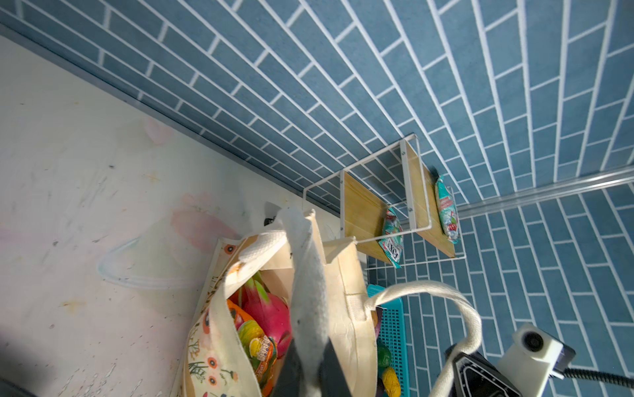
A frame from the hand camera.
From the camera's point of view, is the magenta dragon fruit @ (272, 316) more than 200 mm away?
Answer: Yes
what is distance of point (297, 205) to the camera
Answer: Roughly 711 mm from the viewpoint.
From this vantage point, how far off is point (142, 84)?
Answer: About 407 mm from the camera.
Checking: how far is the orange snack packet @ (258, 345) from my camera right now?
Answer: About 339 mm.
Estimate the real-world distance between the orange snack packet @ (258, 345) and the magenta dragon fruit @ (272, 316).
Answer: I'd say 45 mm.
